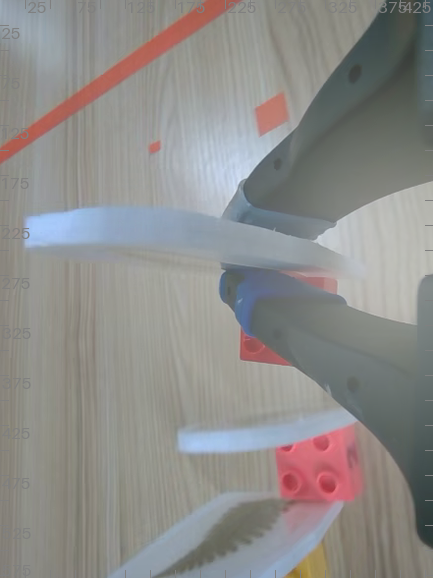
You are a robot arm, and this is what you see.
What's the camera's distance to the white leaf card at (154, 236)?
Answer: 8.7 centimetres
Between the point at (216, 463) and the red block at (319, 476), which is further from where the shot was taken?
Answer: The point at (216, 463)
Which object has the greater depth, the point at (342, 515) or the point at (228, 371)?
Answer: The point at (228, 371)
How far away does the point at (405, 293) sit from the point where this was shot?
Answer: 17.4 centimetres
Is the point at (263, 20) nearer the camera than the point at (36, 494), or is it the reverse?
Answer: The point at (263, 20)
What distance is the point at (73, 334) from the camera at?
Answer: 29.4 centimetres
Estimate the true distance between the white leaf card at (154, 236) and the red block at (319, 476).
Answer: 12.5 centimetres
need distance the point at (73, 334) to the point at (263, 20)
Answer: 25.2 centimetres
